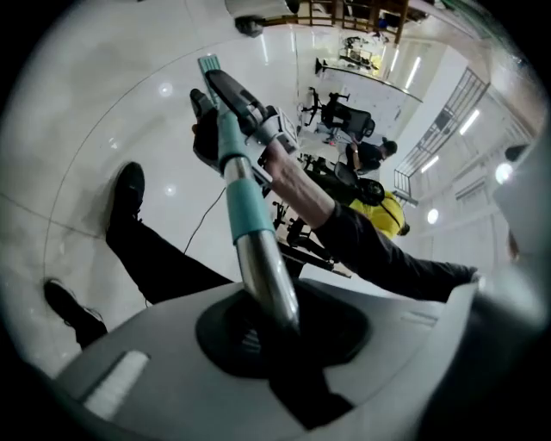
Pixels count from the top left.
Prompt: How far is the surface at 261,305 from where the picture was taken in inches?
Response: 3 in

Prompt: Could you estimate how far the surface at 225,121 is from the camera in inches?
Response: 5 in

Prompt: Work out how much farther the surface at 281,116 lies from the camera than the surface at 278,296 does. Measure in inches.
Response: 4 in

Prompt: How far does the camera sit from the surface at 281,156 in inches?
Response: 7 in

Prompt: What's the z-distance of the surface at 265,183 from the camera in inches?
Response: 6 in

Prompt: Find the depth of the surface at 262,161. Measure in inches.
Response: 7 in

